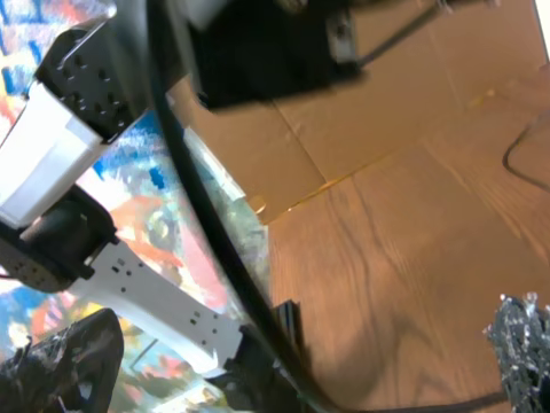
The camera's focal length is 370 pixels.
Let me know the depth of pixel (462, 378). Approx. 437 mm.
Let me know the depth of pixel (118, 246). Approx. 417 mm.
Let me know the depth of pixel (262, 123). Approx. 913 mm.
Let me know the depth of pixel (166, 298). Approx. 435 mm.
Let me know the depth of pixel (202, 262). Approx. 1124 mm.
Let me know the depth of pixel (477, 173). Approx. 691 mm.
